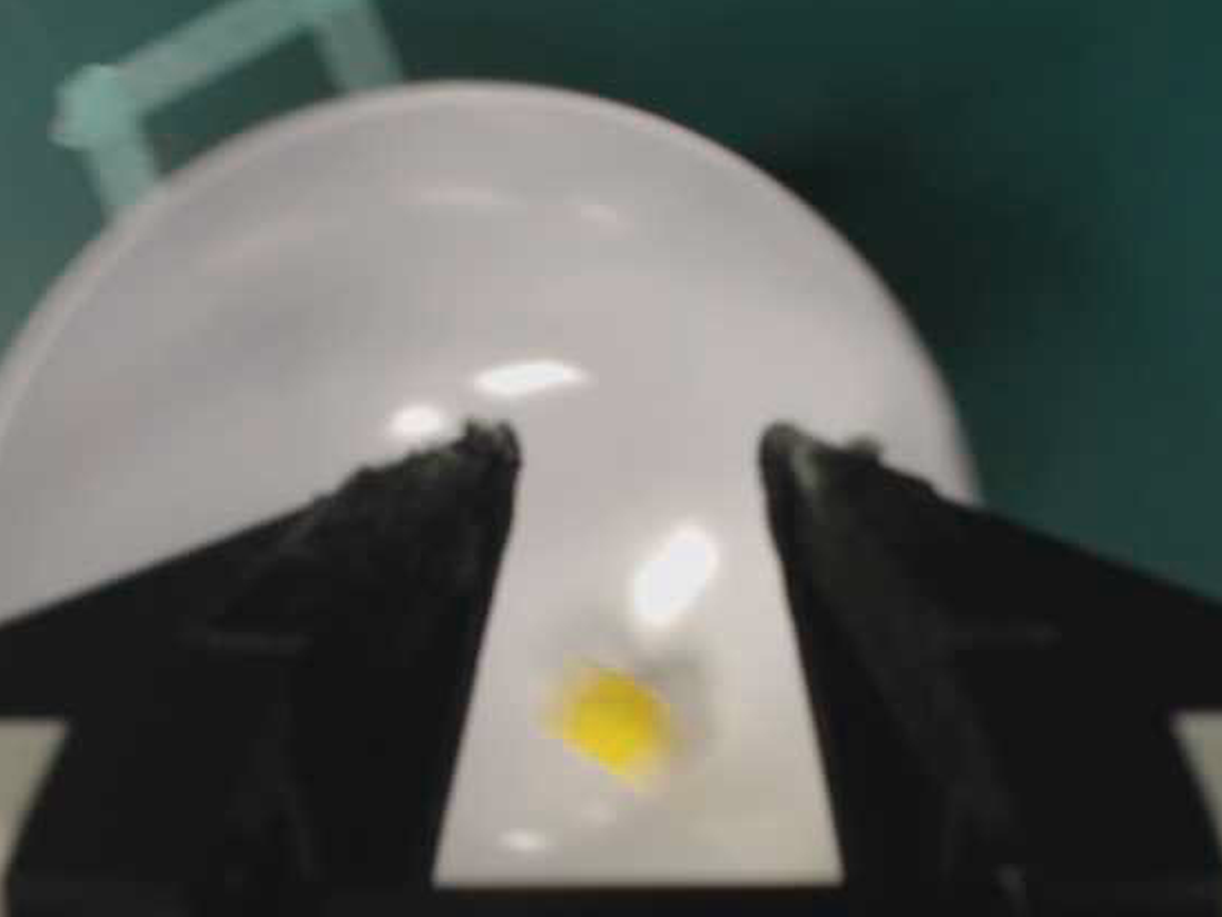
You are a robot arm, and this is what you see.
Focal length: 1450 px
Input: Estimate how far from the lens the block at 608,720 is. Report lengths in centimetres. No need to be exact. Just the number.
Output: 27
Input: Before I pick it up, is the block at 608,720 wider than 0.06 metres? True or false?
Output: False
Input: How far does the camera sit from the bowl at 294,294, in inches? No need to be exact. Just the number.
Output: 10
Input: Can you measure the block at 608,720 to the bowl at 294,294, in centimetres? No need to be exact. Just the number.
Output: 10
